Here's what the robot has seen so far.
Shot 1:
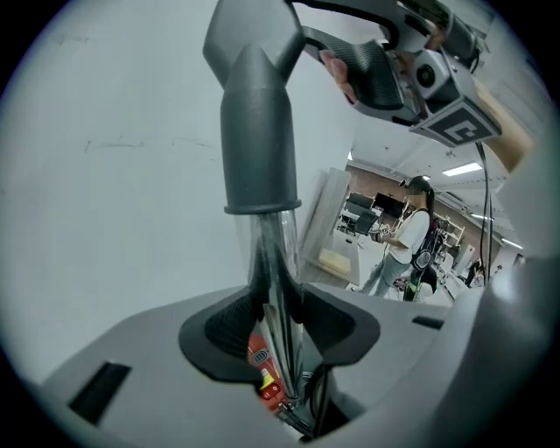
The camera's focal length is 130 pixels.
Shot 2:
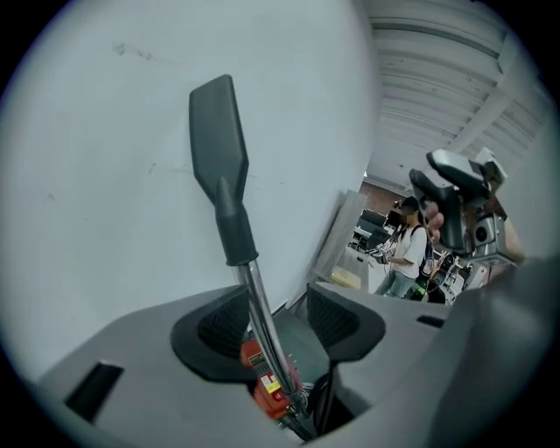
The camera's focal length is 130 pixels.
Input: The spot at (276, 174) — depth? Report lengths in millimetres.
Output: 326 mm
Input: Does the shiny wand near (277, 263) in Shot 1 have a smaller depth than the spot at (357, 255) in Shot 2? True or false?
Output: true
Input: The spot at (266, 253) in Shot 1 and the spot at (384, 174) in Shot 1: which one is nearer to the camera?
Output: the spot at (266, 253) in Shot 1
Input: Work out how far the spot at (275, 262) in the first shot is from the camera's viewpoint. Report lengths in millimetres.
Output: 84 mm
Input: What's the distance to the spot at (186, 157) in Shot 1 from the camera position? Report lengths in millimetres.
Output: 188 mm
